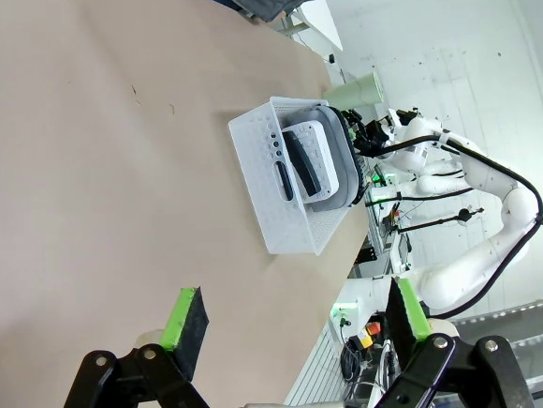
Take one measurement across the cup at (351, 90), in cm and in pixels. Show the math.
Real size ≈ 7.3 cm
Edge pixels: (348, 82), (357, 107)
Size in the image = √((357 − 348)² + (107 − 82)²) = 27 px
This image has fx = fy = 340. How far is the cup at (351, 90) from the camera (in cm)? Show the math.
Depth = focal length × real size ÷ size in the image = 340 × 7.3 ÷ 27 = 91.9 cm
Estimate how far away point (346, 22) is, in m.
2.994
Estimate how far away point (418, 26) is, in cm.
269.8
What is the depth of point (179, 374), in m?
0.088
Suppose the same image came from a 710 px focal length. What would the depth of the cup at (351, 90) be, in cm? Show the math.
Depth = focal length × real size ÷ size in the image = 710 × 7.3 ÷ 27 = 192.0 cm
